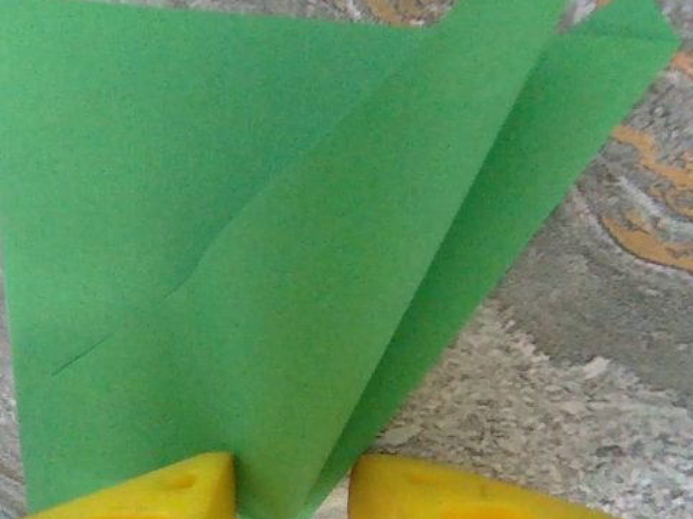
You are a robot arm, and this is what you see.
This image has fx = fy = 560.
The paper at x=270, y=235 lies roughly 42mm from the fingertips.
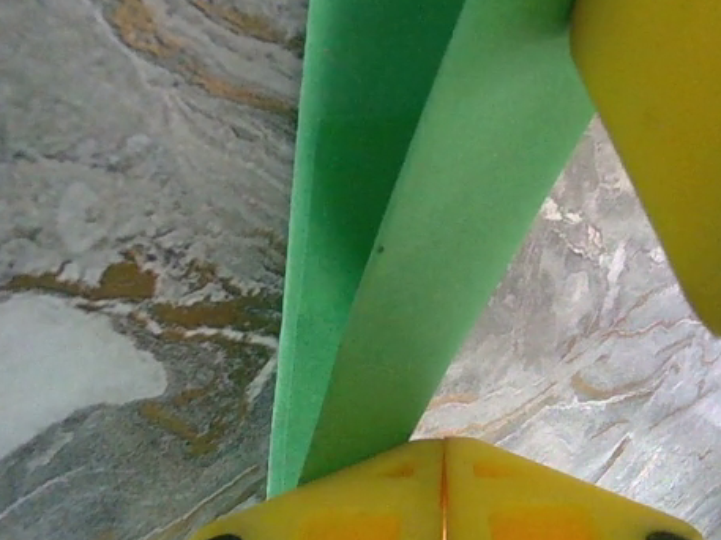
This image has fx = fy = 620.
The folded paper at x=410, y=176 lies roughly 48mm from the fingertips.
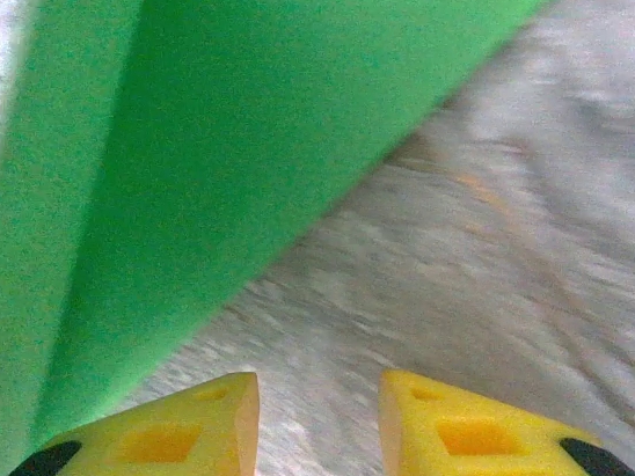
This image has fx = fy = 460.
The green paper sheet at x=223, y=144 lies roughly 60mm from the fingertips.
